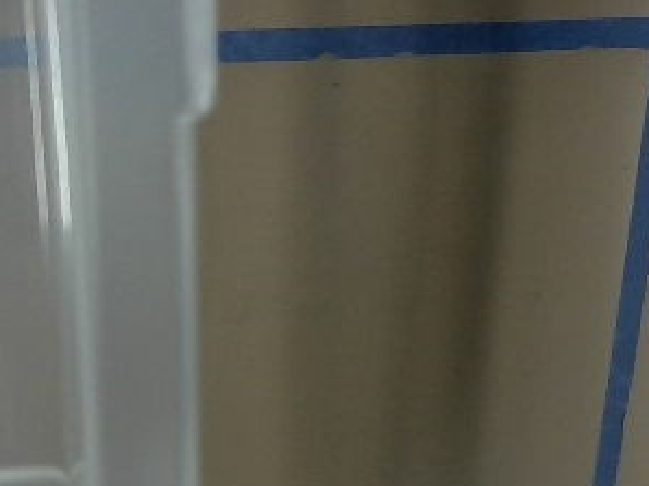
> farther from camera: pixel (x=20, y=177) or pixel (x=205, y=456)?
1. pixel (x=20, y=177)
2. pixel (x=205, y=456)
2
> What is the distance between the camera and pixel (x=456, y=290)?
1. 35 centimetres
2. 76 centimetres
1
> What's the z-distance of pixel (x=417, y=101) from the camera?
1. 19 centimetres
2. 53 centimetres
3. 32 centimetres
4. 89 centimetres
3
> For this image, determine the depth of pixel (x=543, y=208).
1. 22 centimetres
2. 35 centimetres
2
